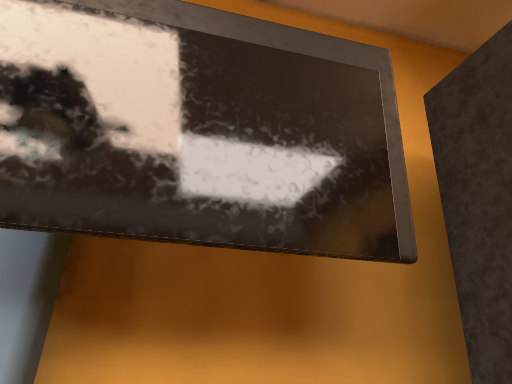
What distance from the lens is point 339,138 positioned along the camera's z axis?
2.723 ft

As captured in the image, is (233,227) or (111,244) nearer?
(233,227)

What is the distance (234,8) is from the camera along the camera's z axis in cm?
163.5

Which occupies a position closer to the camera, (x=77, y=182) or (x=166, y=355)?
(x=77, y=182)

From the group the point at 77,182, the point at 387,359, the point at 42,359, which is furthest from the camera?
the point at 387,359

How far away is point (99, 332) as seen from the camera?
3.312 ft

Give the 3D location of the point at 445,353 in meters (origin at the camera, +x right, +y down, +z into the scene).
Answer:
(0.787, 0.671, 1.245)

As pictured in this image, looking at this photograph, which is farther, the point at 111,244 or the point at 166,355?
the point at 111,244

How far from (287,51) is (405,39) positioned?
1.377 metres

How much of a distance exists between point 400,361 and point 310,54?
120.2 cm

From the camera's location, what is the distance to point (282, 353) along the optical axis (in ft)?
3.644

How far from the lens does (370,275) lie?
1.289 m

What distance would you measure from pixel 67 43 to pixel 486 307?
4.407 ft

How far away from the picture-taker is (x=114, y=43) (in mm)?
775

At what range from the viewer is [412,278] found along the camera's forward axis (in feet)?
4.353

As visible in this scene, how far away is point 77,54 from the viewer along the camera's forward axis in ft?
2.434

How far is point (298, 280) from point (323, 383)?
373 mm

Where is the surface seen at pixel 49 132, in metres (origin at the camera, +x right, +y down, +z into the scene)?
(-0.457, -0.132, 0.663)

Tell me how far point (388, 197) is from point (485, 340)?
1.692 ft

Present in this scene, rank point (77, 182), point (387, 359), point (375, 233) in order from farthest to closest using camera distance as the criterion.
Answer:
point (387, 359), point (375, 233), point (77, 182)

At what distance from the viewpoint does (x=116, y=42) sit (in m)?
0.777

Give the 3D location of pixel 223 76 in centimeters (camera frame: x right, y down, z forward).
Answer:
(-8.8, -31.4, 81.5)

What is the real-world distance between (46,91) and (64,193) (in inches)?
10.16
